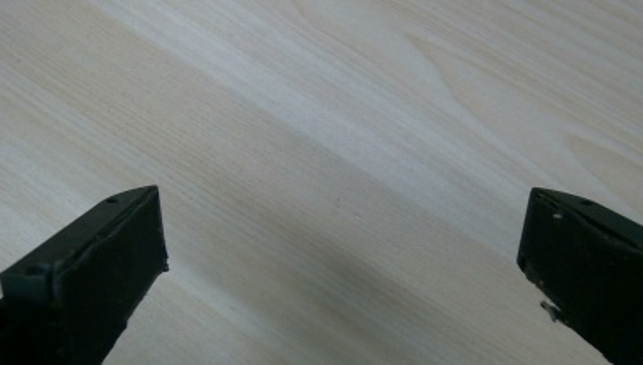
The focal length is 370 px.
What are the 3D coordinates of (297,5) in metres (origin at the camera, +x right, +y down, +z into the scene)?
(-0.011, -0.085, 0.174)

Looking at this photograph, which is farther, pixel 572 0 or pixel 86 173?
pixel 572 0

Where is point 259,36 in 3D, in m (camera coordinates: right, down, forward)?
(-0.029, -0.068, 0.169)

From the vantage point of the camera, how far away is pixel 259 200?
153 millimetres

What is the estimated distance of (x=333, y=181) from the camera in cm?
15.6

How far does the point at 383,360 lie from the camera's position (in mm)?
143

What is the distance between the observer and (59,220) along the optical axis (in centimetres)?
14.5

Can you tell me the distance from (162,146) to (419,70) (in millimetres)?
120

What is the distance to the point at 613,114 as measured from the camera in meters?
0.173

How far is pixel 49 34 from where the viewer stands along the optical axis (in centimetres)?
16.1

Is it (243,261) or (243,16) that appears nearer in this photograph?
(243,261)

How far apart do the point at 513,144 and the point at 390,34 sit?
7.6 centimetres

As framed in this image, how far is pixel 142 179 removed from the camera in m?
0.151

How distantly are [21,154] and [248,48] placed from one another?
10.8cm

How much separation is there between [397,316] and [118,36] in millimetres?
173

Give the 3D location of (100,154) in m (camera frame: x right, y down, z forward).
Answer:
(-0.094, -0.012, 0.152)

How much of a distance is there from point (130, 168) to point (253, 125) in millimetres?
55

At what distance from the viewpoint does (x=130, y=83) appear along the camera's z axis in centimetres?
15.9

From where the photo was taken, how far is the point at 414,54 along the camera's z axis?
0.172m

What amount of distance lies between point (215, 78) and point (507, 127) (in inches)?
5.26
